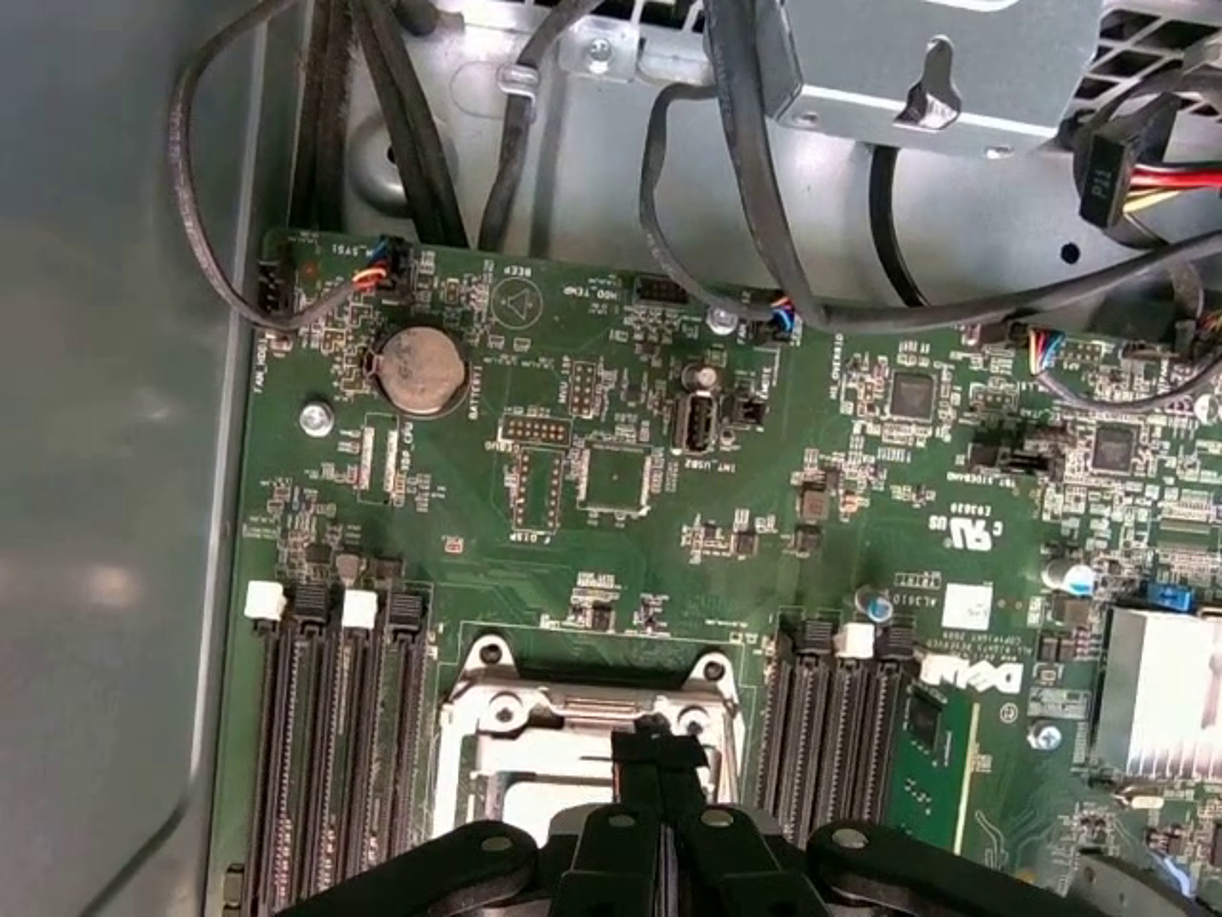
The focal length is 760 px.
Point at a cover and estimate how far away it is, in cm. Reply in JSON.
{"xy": [501, 709], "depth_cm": 18.0}
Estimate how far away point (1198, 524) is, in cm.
20.3
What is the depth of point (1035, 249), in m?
0.208
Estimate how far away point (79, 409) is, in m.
0.118
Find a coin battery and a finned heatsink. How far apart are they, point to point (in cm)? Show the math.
Coin battery: at (419, 369), depth ≈ 17.5 cm
Finned heatsink: at (1154, 686), depth ≈ 19.2 cm
Gap in the image plane ≈ 20.1 cm
Depth gap = 19.2 − 17.5 = 1.7 cm
Straight-line distance = √(gap in the image plane² + depth gap²) = √(20.1² + 1.7²) = 20.2 cm
